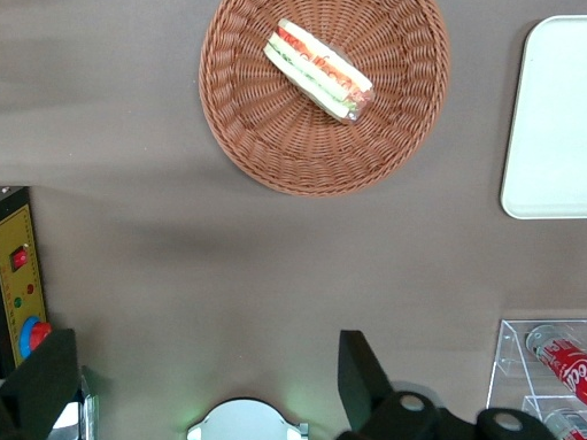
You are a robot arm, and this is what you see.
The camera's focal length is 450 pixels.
**Question:** depth of the sandwich at pixel (319, 70)
**Answer:** around 19.0 inches

**Question:** depth of the basket at pixel (230, 120)
**Answer:** around 22.2 inches

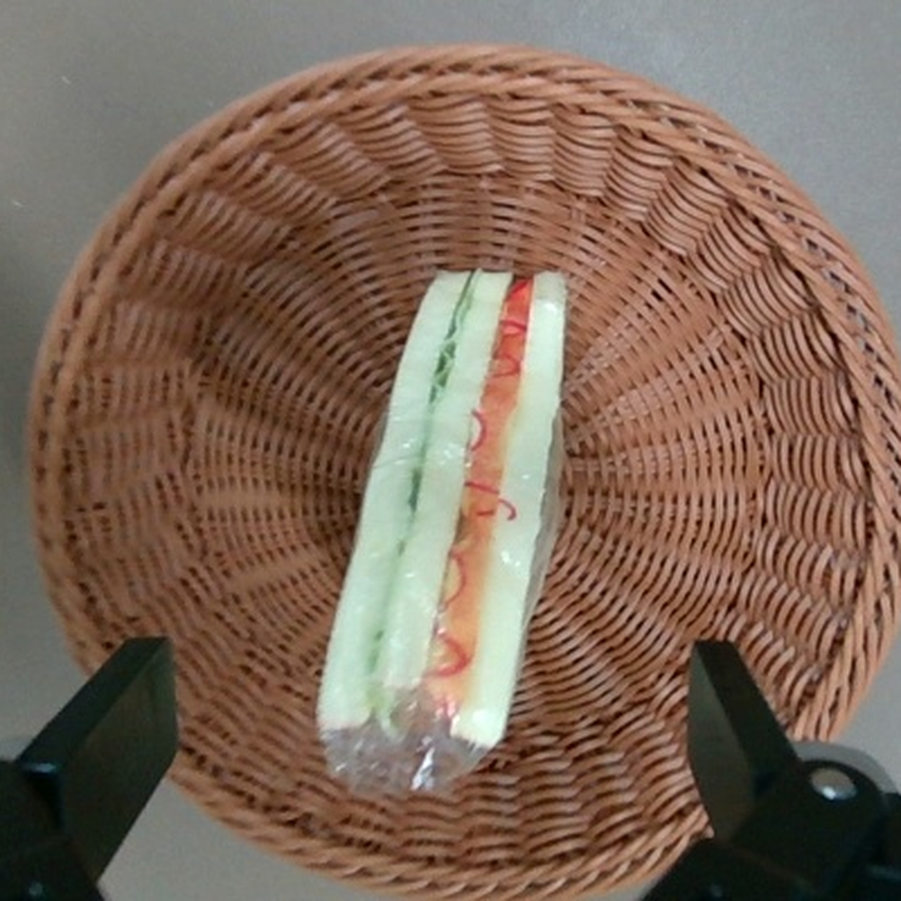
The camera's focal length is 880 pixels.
**Question:** depth of the basket at pixel (724, 269)
**Answer:** around 11.6 inches

**Question:** depth of the wrapped sandwich at pixel (447, 532)
**Answer:** around 9.3 inches

